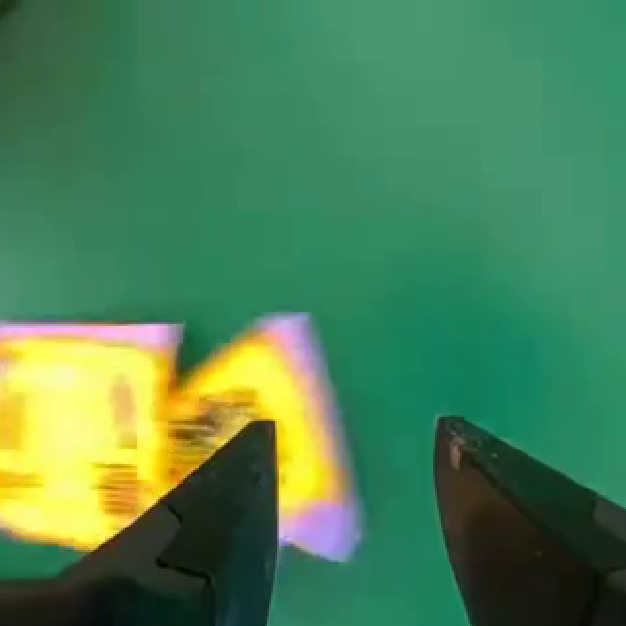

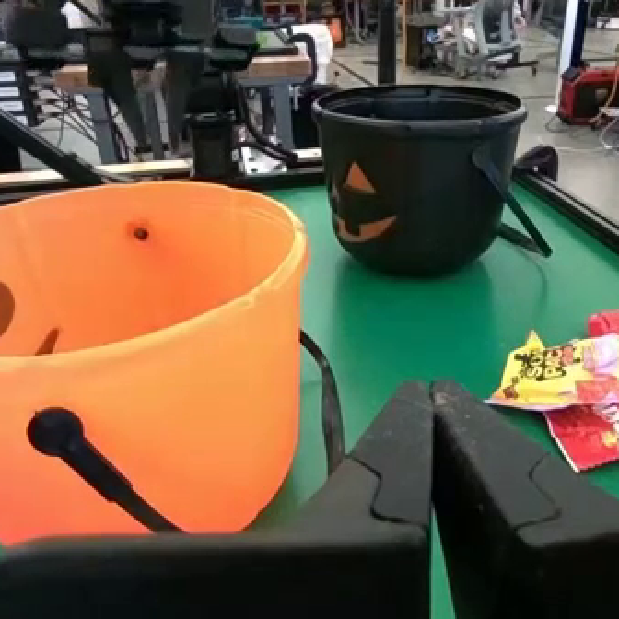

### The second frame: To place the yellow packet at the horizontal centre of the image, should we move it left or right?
left

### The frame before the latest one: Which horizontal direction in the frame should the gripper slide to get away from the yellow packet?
right

